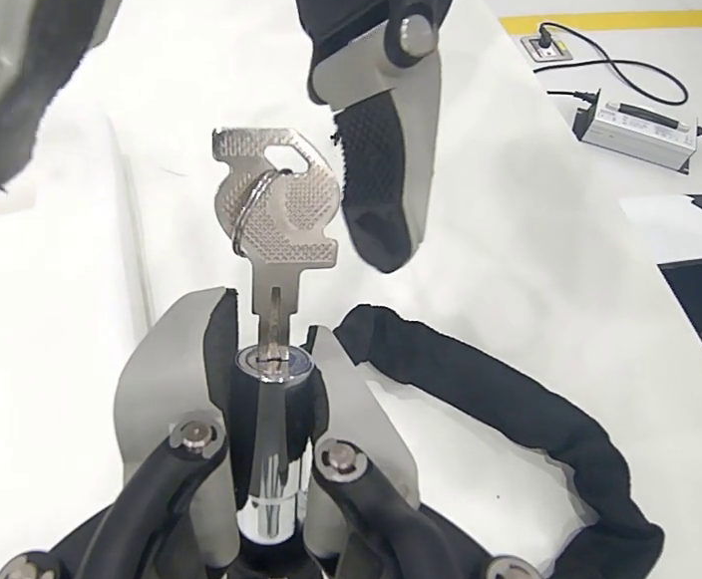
[INFO] pixel (528, 398) depth (from camera): 24 centimetres
[INFO] pixel (324, 492) depth (from camera): 8 centimetres
[INFO] pixel (400, 17) depth (from camera): 11 centimetres
[INFO] pixel (680, 57) depth (from camera): 159 centimetres
[INFO] pixel (495, 70) depth (from camera): 44 centimetres
[INFO] pixel (94, 306) depth (from camera): 22 centimetres
